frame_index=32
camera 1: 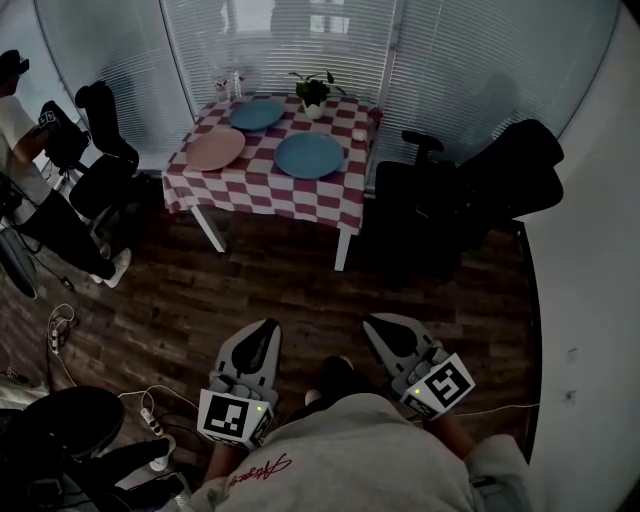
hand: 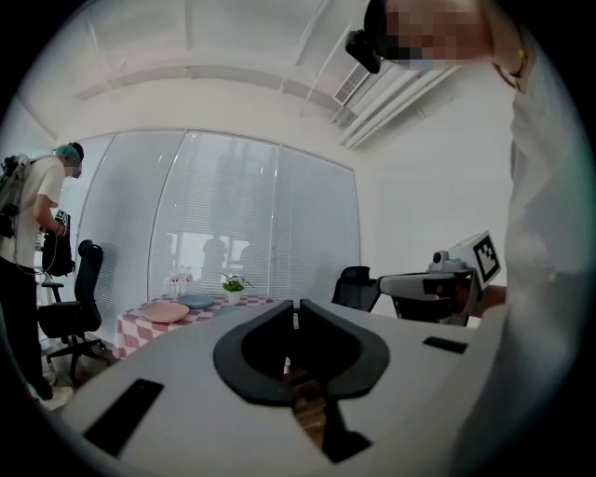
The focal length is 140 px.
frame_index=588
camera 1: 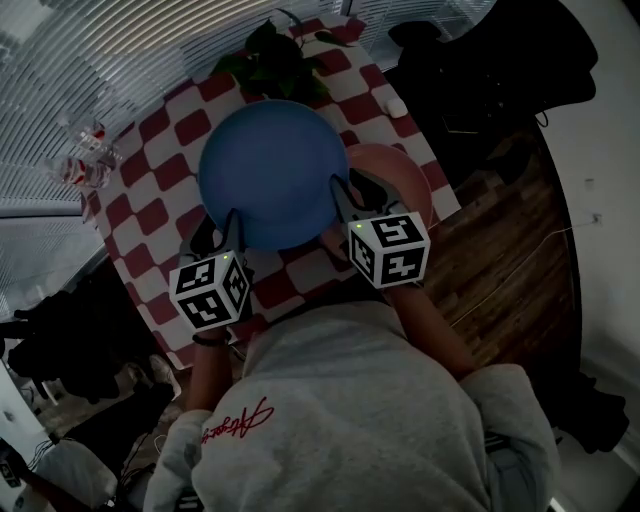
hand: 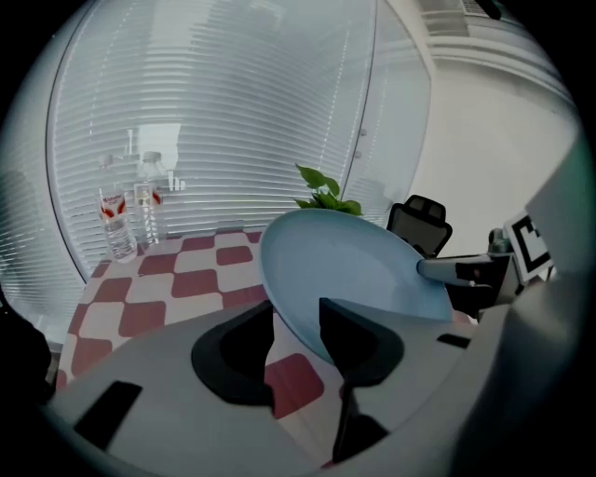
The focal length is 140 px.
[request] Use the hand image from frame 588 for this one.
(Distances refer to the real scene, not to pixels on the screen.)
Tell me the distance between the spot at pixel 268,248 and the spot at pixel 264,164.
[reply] 0.36 metres.
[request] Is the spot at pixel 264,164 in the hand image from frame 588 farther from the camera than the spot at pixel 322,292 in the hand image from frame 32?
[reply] No.
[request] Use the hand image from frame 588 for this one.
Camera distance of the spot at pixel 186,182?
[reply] 0.31 metres.
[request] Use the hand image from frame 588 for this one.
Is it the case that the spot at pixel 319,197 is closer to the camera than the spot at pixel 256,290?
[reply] No.
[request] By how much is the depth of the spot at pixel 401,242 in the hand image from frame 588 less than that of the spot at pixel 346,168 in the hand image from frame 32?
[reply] 1.61 metres.
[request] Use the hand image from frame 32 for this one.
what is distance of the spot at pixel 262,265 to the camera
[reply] 1.21 metres.
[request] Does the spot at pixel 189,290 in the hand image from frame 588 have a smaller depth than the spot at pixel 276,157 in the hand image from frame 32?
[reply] Yes.
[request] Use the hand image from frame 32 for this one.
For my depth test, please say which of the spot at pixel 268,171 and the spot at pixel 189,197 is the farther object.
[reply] The spot at pixel 268,171.
